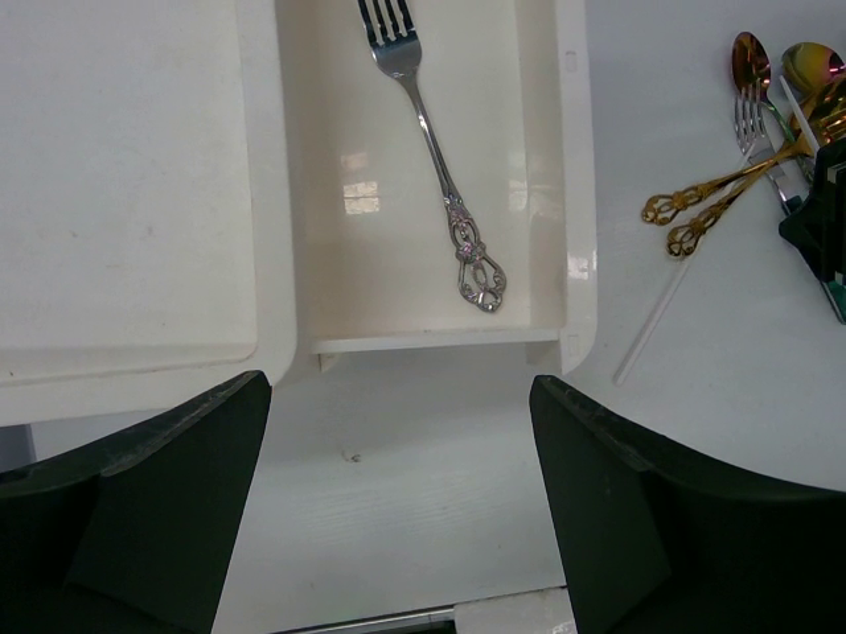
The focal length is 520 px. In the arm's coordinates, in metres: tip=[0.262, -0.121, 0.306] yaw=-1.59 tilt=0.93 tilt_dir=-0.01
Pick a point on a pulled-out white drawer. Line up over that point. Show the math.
Pulled-out white drawer: at (571, 198)
Going straight down, the gripper lands at: (419, 360)
Offset right in the image: about 0.070 m
Offset up in the image: about 0.074 m
Image right, in the arm's axes = (cos(yaw), sin(yaw)) = (cos(-1.59), sin(-1.59)) = (-0.019, -1.000)
Image up, in the arm's axes = (-sin(yaw), cos(yaw)) = (1.000, -0.019)
Move = offset right * image right + offset up * image up = 0.070 * (-0.019, -1.000) + 0.074 * (1.000, -0.019) = (0.073, -0.071) m
Goal = tip + move = (0.262, -0.121) + (0.073, -0.071) = (0.335, -0.192) m
Length of the move = sqrt(0.073^2 + (-0.071)^2) = 0.102 m
Already lined up (within 0.02 m)? 0.102 >= 0.02, so no
